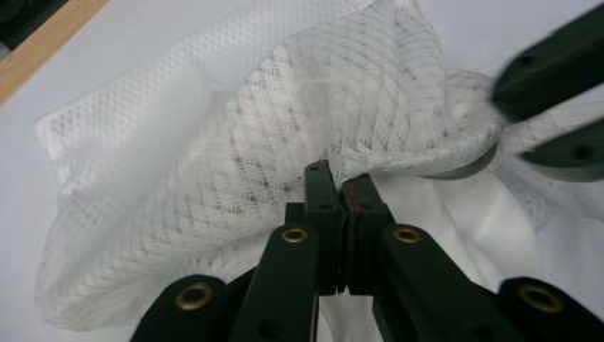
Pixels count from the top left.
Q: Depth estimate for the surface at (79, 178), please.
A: 9 in
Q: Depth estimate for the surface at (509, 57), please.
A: 9 in
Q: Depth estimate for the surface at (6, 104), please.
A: 10 in
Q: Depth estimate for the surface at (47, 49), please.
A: 11 in
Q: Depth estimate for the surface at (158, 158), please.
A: 9 in
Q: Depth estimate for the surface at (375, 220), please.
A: 3 in
